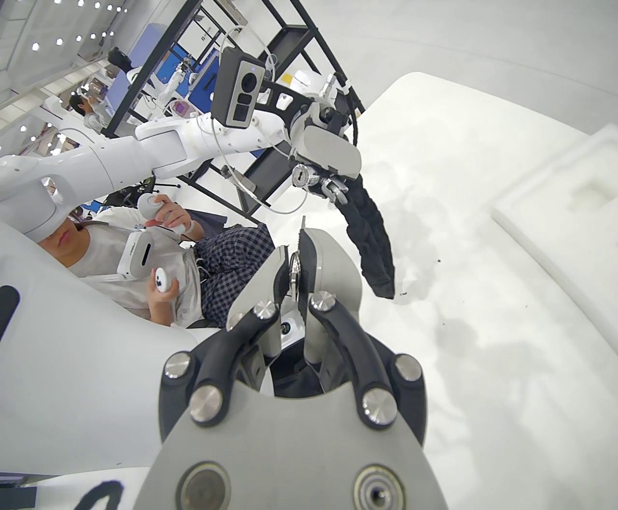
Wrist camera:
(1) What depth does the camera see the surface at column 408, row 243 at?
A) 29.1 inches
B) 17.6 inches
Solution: B) 17.6 inches
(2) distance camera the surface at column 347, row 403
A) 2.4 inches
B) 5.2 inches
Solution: A) 2.4 inches
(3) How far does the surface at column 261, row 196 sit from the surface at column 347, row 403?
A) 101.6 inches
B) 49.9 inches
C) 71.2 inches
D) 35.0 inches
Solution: B) 49.9 inches
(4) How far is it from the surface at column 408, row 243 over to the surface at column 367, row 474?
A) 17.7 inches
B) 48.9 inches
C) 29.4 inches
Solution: A) 17.7 inches
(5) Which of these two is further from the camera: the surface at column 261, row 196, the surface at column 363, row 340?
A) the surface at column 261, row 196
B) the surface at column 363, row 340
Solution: A) the surface at column 261, row 196
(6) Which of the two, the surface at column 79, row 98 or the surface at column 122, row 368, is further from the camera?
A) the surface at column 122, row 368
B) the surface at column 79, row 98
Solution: B) the surface at column 79, row 98
